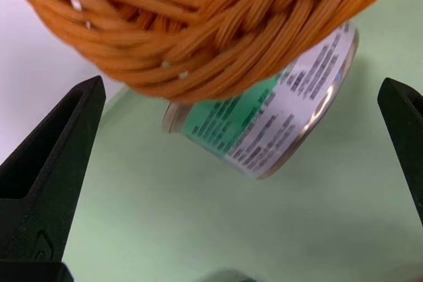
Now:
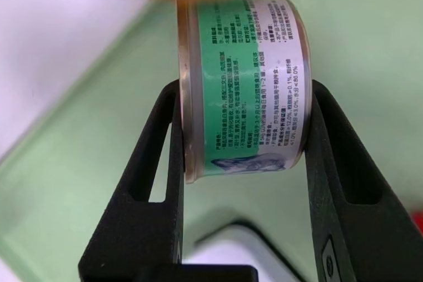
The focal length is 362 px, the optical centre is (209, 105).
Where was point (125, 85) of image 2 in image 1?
[123, 143]
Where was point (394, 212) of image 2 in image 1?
on the gripper
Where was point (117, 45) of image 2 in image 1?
[113, 104]
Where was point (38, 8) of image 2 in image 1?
[32, 64]
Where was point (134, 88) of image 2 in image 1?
[132, 146]
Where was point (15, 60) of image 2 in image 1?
[9, 115]
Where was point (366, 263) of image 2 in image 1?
on the gripper
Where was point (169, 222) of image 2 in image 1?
on the gripper
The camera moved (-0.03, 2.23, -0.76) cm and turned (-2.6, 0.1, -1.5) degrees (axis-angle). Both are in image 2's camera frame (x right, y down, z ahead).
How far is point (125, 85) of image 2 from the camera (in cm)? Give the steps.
Match in image 1: (123, 143)
Lens distortion: small
Without the rotation = (123, 143) rotated by (2.6, -0.1, 1.5) degrees = (122, 124)
Parallax in y = 124 − 85 = 39 px
Pixels from centre = 124 − 105 = 19 px
Depth = (focal length × move down − pixels from centre × move ahead) / parallax = (362 × 2.23 − 19 × (-0.76)) / 39 = (807.26 − (-14.44)) / 39 = 821.7 / 39 = 21.1 cm
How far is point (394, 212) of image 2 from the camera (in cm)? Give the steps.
Match in image 1: it moves with the camera, so can't triangulate
Estimated depth ≈ 7.2 cm
